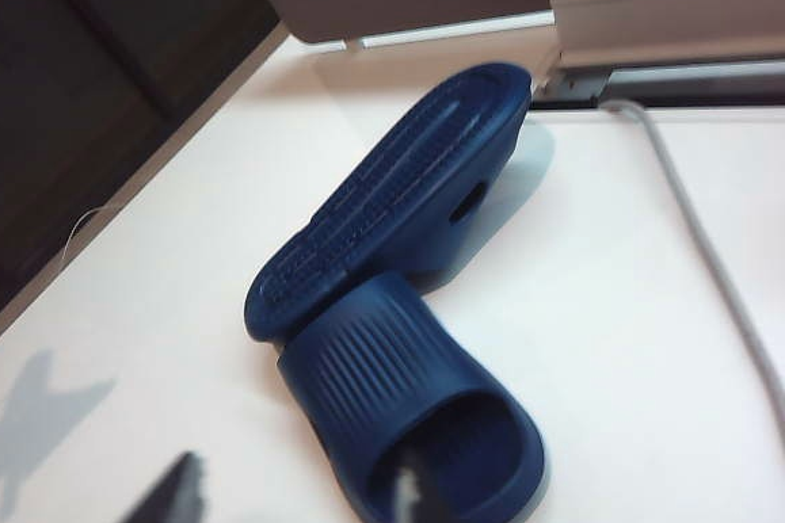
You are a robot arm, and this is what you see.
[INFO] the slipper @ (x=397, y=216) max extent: 0.256 meters.
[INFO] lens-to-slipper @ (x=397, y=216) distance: 0.416 meters.
